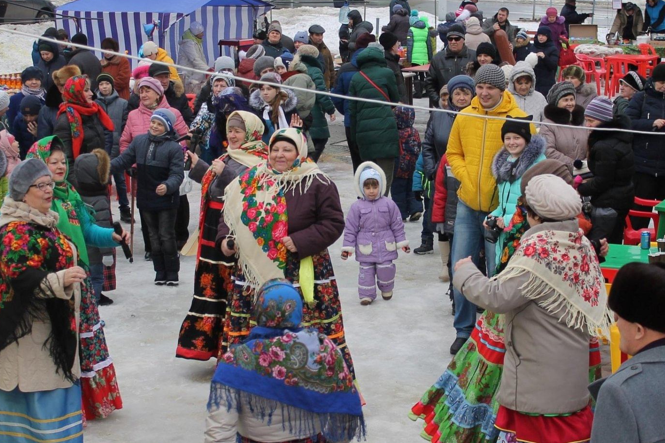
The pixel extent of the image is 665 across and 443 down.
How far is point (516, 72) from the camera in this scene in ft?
26.8

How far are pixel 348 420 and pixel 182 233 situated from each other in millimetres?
6257

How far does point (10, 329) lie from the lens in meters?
4.85

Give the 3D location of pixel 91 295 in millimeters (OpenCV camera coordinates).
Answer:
(-1394, 428, 5689)

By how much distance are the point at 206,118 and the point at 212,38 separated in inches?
306

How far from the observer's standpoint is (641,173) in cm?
826

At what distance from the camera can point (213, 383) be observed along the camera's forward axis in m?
3.36

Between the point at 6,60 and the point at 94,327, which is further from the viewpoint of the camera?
the point at 6,60

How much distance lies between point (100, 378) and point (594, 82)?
11949mm

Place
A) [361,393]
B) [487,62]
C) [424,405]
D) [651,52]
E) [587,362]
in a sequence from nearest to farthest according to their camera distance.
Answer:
[587,362] → [424,405] → [361,393] → [487,62] → [651,52]

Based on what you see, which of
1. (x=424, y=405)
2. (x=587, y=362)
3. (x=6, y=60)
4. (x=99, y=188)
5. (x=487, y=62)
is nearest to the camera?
(x=587, y=362)

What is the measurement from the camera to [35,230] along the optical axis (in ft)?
15.9

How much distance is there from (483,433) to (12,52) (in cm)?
1817

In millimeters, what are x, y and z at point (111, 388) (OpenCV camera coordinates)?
(-1318, 994, 5850)

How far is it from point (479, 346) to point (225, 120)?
434 cm

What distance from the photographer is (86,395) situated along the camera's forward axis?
230 inches

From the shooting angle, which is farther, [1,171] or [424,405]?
[1,171]

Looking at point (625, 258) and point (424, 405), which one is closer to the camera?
point (424, 405)

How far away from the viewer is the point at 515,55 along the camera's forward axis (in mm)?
15767

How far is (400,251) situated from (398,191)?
1145 mm

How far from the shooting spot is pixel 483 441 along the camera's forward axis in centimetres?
470

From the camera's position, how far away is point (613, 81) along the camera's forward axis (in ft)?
52.5

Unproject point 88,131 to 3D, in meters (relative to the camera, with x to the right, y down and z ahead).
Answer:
(-2.23, -0.82, 9.00)
